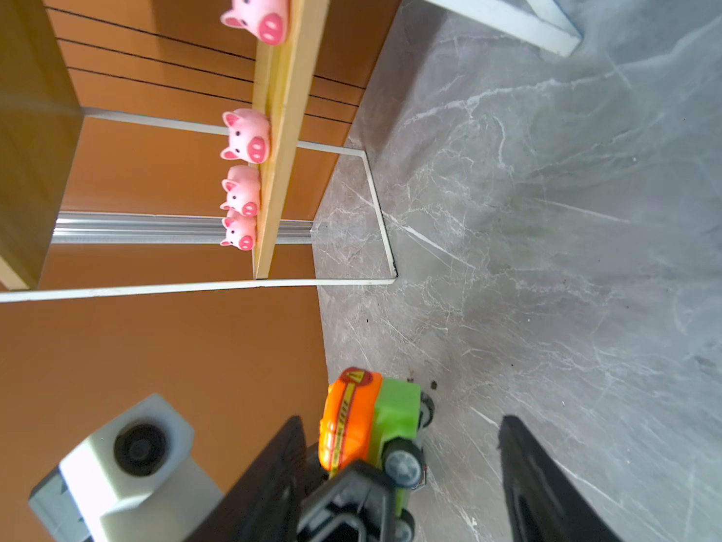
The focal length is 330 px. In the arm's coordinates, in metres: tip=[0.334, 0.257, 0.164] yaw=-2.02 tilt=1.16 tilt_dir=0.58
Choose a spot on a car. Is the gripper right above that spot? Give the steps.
Car: pixel (365, 428)
Going straight down, the gripper lands at: (415, 427)
Offset right in the image ≈ -0.010 m
Offset up in the image ≈ -0.003 m
Image right, in the arm's axes = (cos(yaw), sin(yaw)) = (cos(-2.02), sin(-2.02)) = (-0.434, -0.901)
Image up, in the arm's axes = (-sin(yaw), cos(yaw)) = (0.901, -0.434)
Move = offset right × image right + offset up × image up = -0.010 × (-0.434, -0.901) + (-0.003) × (0.901, -0.434) = (0.002, 0.010) m
Target = tip + move = (0.334, 0.257) + (0.002, 0.010) = (0.336, 0.267) m
Distance to move = √(0.002² + 0.010²) = 0.010 m
Lined up (within 0.02 m)? 0.010 < 0.02, so yes
